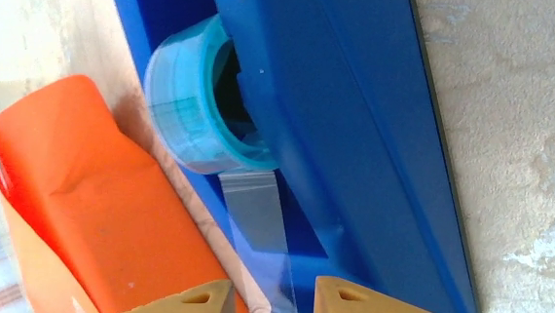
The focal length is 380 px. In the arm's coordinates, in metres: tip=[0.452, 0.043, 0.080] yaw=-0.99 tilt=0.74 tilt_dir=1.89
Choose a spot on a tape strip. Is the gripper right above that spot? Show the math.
Tape strip: at (256, 217)
Going straight down, the gripper lands at: (276, 295)
Offset right in the image ≈ -0.005 m
Offset up in the image ≈ 0.019 m
Image right, in the arm's axes = (cos(yaw), sin(yaw)) = (cos(-0.99), sin(-0.99)) = (0.549, -0.836)
Image up, in the arm's axes = (-sin(yaw), cos(yaw)) = (0.836, 0.549)
Move = offset right × image right + offset up × image up = -0.005 × (0.549, -0.836) + 0.019 × (0.836, 0.549) = (0.013, 0.015) m
New position = tip + move = (0.452, 0.043) + (0.013, 0.015) = (0.465, 0.058) m
Length of the move = √(0.013² + 0.015²) = 0.01985 m
Lined up (within 0.02 m)? 0.01985 < 0.02, so yes
